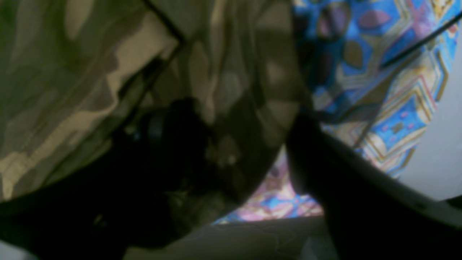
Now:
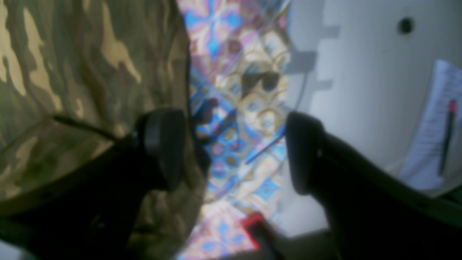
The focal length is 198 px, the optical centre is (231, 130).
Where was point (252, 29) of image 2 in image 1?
out of view
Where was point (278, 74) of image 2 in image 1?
out of view
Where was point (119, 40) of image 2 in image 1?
out of view
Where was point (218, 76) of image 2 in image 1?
out of view
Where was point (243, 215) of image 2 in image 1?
hidden
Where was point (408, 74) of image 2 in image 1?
out of view
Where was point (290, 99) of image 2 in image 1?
out of view
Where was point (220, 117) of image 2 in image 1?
out of view
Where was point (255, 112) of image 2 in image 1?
out of view
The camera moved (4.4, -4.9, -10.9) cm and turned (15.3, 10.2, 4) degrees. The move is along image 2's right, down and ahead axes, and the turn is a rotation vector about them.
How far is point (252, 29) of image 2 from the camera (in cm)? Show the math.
Match in image 1: out of view, so can't triangulate
Depth by eye: about 19.4 cm
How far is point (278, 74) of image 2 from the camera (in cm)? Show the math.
Match in image 1: out of view, so can't triangulate
Depth by eye: about 21.6 cm
